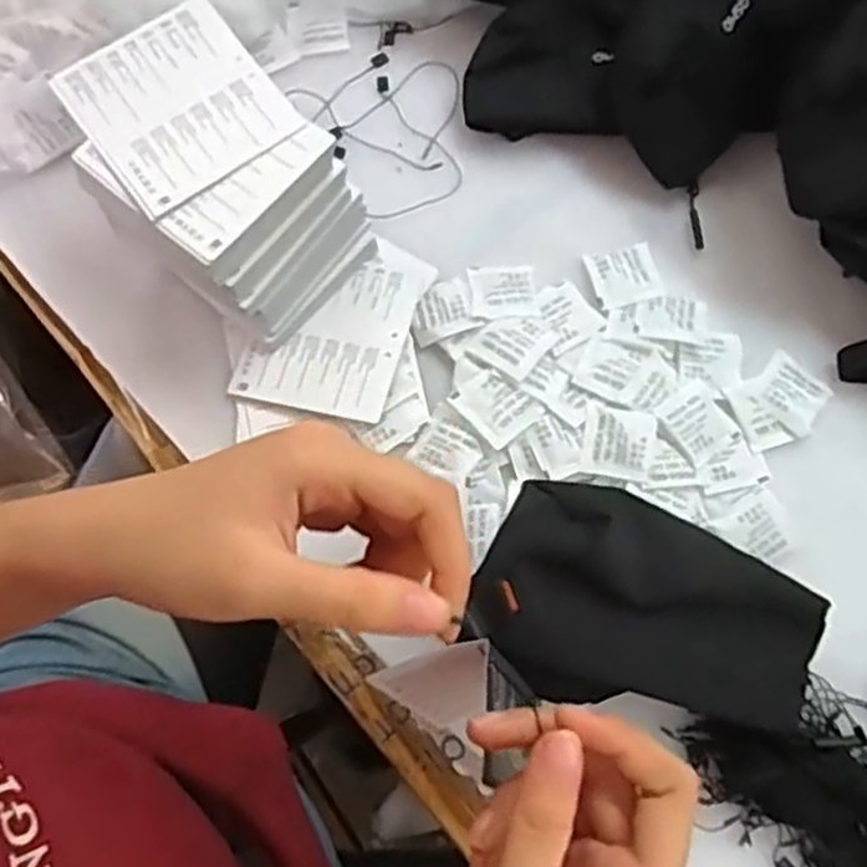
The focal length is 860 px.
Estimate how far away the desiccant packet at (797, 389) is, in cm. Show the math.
Edge pixels: (756, 376), (814, 422)
Physical size ≈ 4.2 cm
Apparent size = √((814 − 756)² + (422 − 376)²) = 74 px
Distance from the camera = focal length × physical size ÷ apparent size = 860 × 4.2 ÷ 74 = 48.8 cm
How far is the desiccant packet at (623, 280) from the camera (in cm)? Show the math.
Edge pixels: (591, 285), (656, 266)
Physical size ≈ 4.0 cm
Apparent size = √((656 − 591)² + (285 − 266)²) = 68 px
Distance from the camera = focal length × physical size ÷ apparent size = 860 × 4.0 ÷ 68 = 50.6 cm
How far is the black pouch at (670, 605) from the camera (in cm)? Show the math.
Edge pixels: (479, 567), (811, 658)
Physical size ≈ 15.8 cm
Apparent size = √((811 − 479)² + (658 − 567)²) = 344 px
Distance from the camera = focal length × physical size ÷ apparent size = 860 × 15.8 ÷ 344 = 39.5 cm
